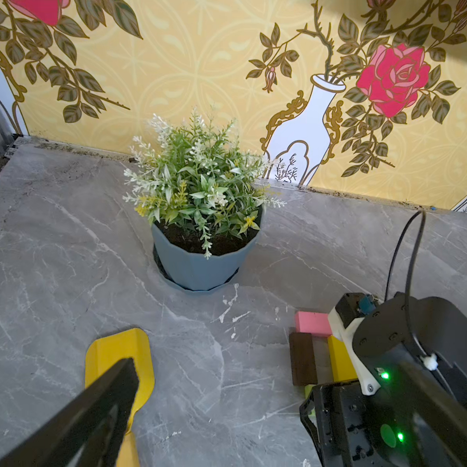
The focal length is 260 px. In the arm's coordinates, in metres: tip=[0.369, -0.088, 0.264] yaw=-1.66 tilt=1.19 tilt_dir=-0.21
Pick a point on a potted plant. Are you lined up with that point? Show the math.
Potted plant: at (203, 227)
Where the gripper would land if lowered straight down: (194, 432)
Gap right in the picture ≈ -0.027 m (measured parallel to the ground, though from here the point appears right of the landing spot)
Gap up in the picture ≈ 0.134 m
Picture right, in the arm's axes = (cos(yaw), sin(yaw)) = (cos(-1.66), sin(-1.66)) = (-0.089, -0.996)
Picture up, in the arm's axes = (-sin(yaw), cos(yaw)) = (0.996, -0.089)
Move = gap right × picture right + gap up × picture up = -0.027 × (-0.089, -0.996) + 0.134 × (0.996, -0.089) = (0.136, 0.015) m
New position = tip + move = (0.369, -0.088) + (0.136, 0.015) = (0.505, -0.073) m
Distance to move = √(0.136² + 0.015²) = 0.137 m
Lined up (within 0.02 m)? 0.137 ≥ 0.02, so no
